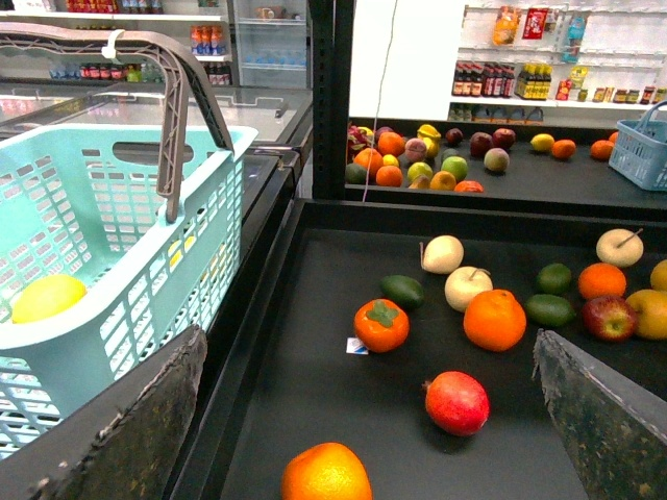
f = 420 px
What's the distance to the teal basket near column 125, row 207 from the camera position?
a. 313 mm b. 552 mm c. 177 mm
b
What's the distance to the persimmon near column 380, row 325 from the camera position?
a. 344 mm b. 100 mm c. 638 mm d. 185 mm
c
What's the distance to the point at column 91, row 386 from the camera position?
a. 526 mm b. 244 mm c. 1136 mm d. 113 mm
b
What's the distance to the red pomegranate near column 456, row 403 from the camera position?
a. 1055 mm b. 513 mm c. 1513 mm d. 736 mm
b
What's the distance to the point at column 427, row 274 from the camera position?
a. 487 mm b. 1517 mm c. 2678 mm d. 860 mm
d
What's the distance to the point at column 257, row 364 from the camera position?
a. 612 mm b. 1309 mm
a
